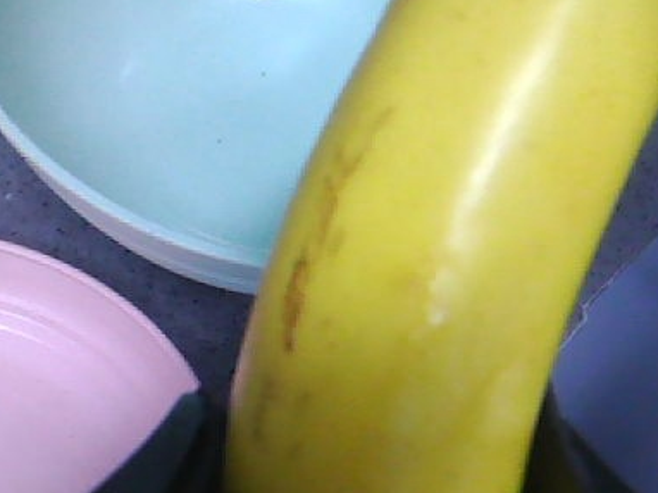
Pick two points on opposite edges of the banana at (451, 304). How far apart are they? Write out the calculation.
Actual size: about 3.7 cm
Edges: (275, 246), (558, 339)
Size in pixels = sqrt((558 - 275)^2 + (339 - 246)^2) = 298 px
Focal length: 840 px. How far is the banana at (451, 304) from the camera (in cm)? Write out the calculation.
Distance from the camera = focal length * actual size / size in pixels = 840 * 3.7 / 298 = 10.4 cm
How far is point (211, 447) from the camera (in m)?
0.11
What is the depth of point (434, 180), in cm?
9.5
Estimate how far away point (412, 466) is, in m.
0.09
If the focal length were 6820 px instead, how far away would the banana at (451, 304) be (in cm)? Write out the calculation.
Distance from the camera = focal length * actual size / size in pixels = 6820 * 3.7 / 298 = 84.7 cm
